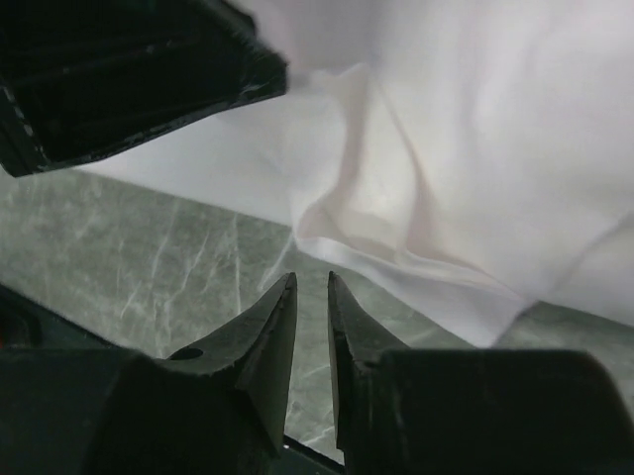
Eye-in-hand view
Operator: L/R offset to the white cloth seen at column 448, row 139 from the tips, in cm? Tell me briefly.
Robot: Approximately 5.9 cm right.
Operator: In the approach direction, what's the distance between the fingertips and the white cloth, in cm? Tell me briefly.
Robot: 6.0 cm.
